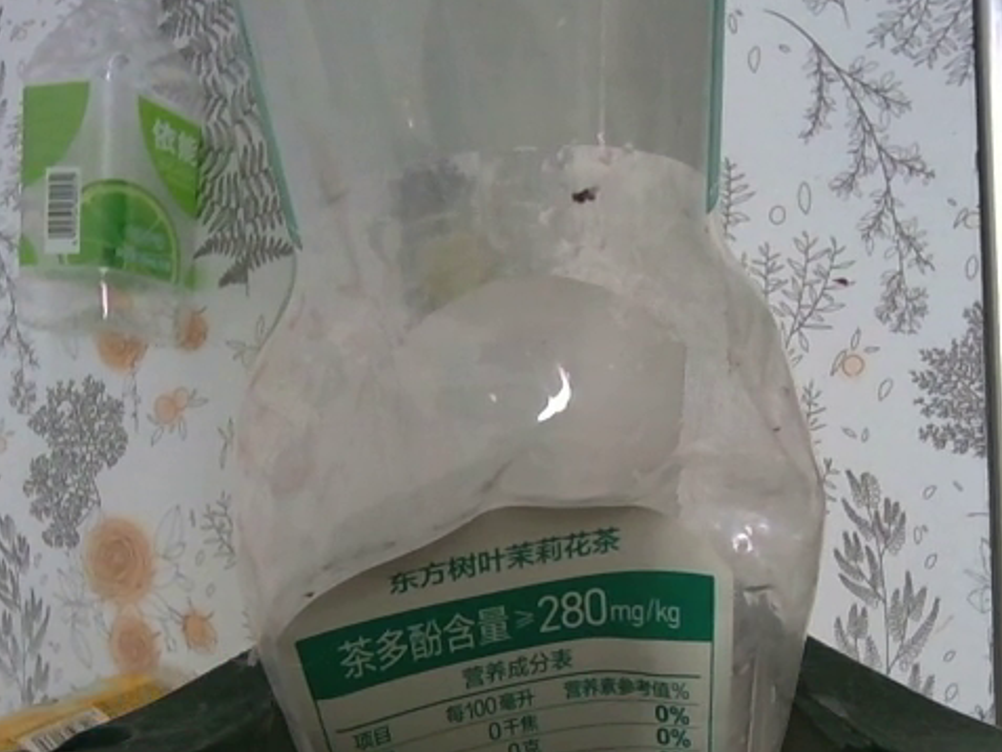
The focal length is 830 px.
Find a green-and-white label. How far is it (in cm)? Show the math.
Position in the image: (519, 681)
Endpoints: (328, 747), (723, 747)
Apparent size = 723 - 328 = 395 px
True size ~ 4.1 cm
Distance from the camera = focal length * true size / apparent size = 830 * 4.1 / 395 = 8.6 cm
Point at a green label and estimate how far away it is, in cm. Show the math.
Position in the image: (622, 606)
Endpoints: (301, 661), (712, 598)
Apparent size = sqrt((712 - 301)**2 + (661 - 598)**2) = 416 px
True size ~ 4.0 cm
Distance from the camera = focal length * true size / apparent size = 830 * 4.0 / 416 = 8.0 cm
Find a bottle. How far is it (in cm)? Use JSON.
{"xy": [114, 143], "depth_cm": 32.5}
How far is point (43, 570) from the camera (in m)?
0.406
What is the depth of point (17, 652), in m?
0.413
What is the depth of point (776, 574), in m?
0.081
